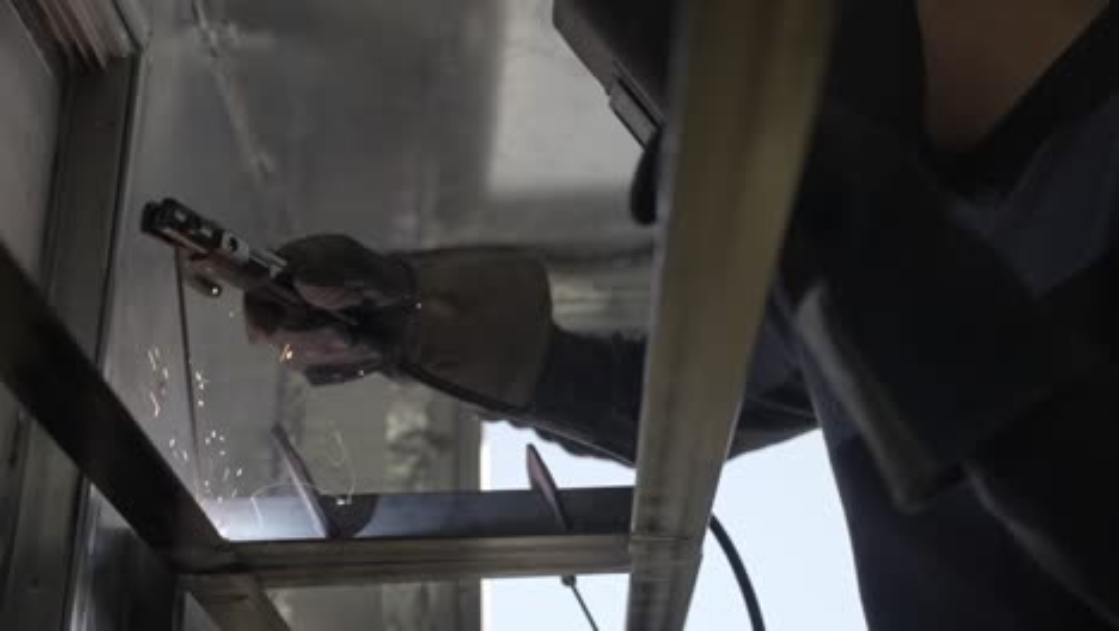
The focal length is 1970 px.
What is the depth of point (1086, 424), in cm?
116.4
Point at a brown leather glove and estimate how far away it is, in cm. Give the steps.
Location: (412, 319)
Edge pixels: (245, 299), (551, 333)
Apparent size = √((551 - 245)² + (333 - 299)²) = 308 px
Actual size ≈ 26.0 cm
Depth = focal length · actual size / apparent size = 1970 · 26.0 / 308 = 166.3 cm
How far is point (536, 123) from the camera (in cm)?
206.0
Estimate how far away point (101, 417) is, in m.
1.334
